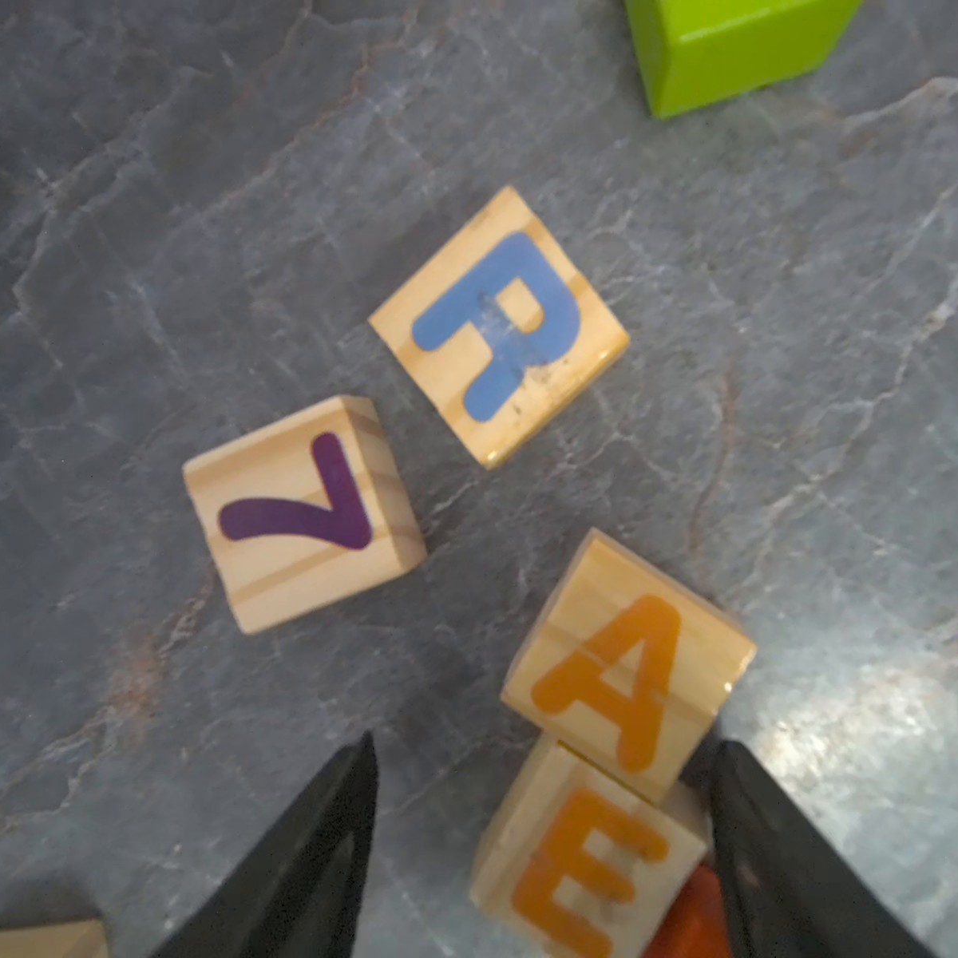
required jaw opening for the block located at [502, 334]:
1.1 inches
